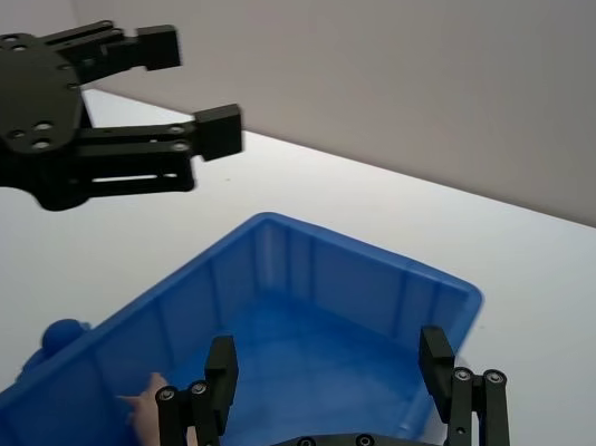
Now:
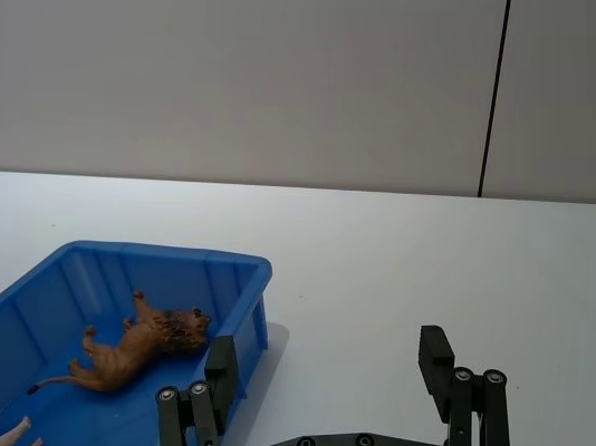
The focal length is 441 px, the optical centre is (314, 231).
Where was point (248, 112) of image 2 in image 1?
[449, 103]
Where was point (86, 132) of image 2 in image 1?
[273, 90]
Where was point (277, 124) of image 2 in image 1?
[478, 123]
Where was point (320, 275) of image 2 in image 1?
[504, 309]
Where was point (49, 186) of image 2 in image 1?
hidden
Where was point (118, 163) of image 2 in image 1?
[295, 127]
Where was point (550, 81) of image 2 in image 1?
out of view
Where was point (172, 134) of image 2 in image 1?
[358, 110]
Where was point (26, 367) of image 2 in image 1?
[205, 326]
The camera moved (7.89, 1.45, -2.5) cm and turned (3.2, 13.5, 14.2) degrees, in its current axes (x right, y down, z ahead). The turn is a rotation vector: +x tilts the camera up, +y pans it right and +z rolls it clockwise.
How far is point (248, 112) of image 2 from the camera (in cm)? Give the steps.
Match in image 1: (449, 103)
Lens distortion: small
Corrected for the turn = (449, 103) rotated by (-3.2, -13.5, -14.2) degrees = (311, 118)
Disparity in x = 311 - 248 = 63 px
Pixels from centre = 311 - 314 = -3 px
Depth = (focal length * move right - pixels from centre * move ahead) / disparity = (441 * 7.89 - (-3) * (-2.5)) / 63 = (3479.49 - 7.5) / 63 = 3471.99 / 63 = 55.1 cm
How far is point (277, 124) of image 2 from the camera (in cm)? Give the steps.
Match in image 1: (478, 123)
Lens distortion: small
Corrected for the turn = (478, 123) rotated by (-3.2, -13.5, -14.2) degrees = (341, 131)
Disparity in x = 341 - 277 = 64 px
Pixels from centre = 341 - 314 = 27 px
Depth = (focal length * move right - pixels from centre * move ahead) / disparity = (441 * 7.89 - 27 * (-2.5)) / 64 = (3479.49 - (-67.5)) / 64 = 3546.99 / 64 = 55.4 cm
